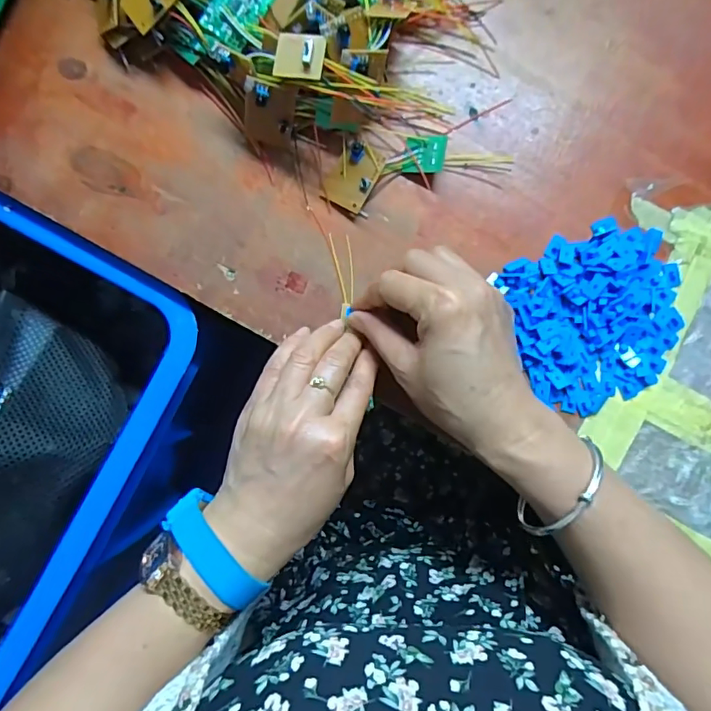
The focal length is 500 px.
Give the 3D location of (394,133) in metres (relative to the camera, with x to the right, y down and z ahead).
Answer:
(0.027, -0.153, 0.348)

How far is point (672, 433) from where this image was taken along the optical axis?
33.7cm

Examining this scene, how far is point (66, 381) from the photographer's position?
0.404 m

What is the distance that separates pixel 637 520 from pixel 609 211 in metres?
0.205

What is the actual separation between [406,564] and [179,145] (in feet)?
1.092

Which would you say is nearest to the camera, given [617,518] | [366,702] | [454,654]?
[366,702]

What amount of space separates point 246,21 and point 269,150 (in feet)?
0.249

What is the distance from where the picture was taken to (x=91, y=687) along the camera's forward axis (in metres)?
0.280

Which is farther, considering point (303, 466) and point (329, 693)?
point (303, 466)

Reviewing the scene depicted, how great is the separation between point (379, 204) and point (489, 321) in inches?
5.06

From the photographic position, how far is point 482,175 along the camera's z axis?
347mm

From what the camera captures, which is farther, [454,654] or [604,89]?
[604,89]

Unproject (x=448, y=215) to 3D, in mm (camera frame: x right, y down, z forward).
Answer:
(64, -96, 345)

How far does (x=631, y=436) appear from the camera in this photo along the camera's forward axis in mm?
338

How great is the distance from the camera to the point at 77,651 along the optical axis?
0.943 feet

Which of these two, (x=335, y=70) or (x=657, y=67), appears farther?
(x=657, y=67)

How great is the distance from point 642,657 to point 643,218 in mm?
270

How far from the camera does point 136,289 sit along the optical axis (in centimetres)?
35.5

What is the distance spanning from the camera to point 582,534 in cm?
26.2

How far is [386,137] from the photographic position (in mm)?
347

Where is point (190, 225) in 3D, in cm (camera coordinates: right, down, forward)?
(-11.4, -8.9, 34.7)

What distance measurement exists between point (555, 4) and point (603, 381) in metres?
0.266

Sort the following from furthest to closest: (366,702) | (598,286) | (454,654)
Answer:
(598,286)
(454,654)
(366,702)
